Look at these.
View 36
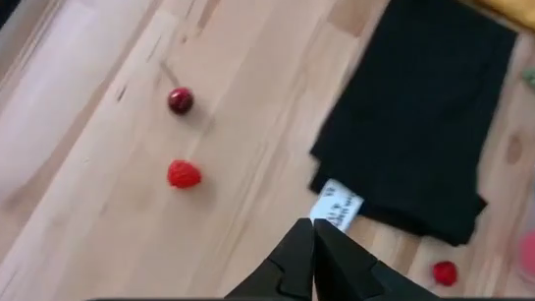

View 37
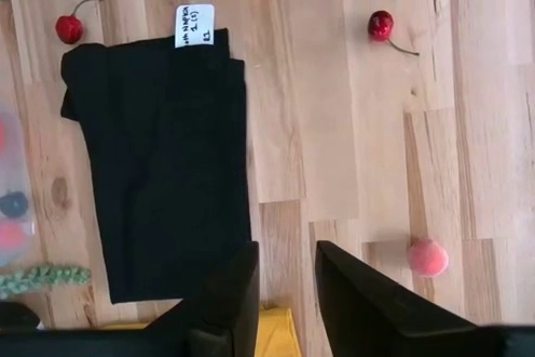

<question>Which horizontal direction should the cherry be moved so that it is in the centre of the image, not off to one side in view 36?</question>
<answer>right</answer>
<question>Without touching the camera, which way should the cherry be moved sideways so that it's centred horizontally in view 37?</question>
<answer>left</answer>
